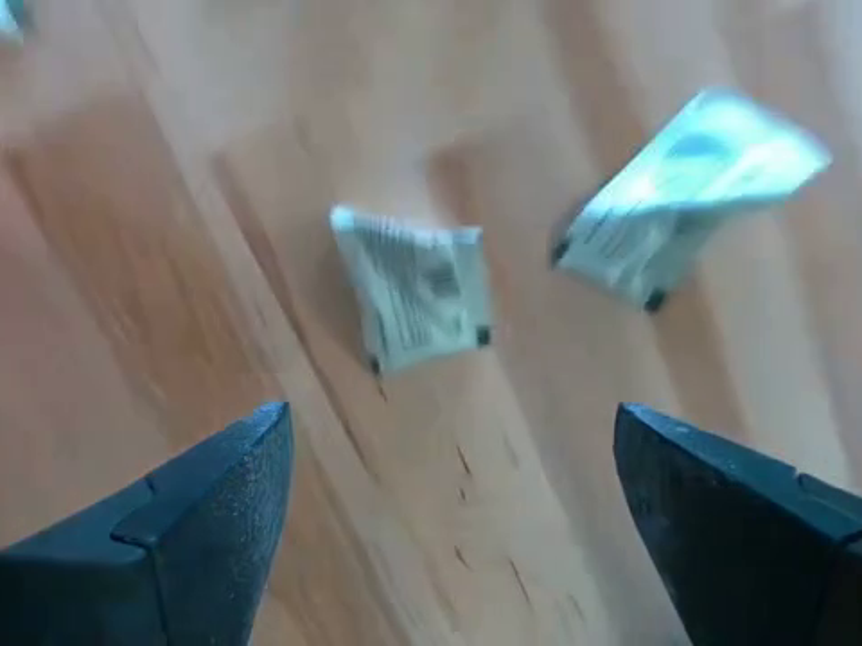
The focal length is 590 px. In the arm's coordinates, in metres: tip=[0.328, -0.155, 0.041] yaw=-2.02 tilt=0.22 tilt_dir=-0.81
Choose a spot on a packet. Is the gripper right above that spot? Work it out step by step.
Packet: pixel (415, 266)
Spot straight below the gripper: (431, 364)
Error right in the picture ≈ -0.005 m
Error up in the picture ≈ 0.027 m
Picture right, in the arm's axes = (cos(yaw), sin(yaw)) = (cos(-2.02), sin(-2.02)) = (-0.434, -0.901)
Picture up, in the arm's axes = (-sin(yaw), cos(yaw)) = (0.901, -0.434)
Move = error right × picture right + error up × picture up = -0.005 × (-0.434, -0.901) + 0.027 × (0.901, -0.434) = (0.026, -0.007) m
Target = tip + move = (0.328, -0.155) + (0.026, -0.007) = (0.354, -0.162) m
Distance to move = √(0.026² + (-0.007)²) = 0.027 m
Lined up (within 0.02 m)? 0.027 ≥ 0.02, so no
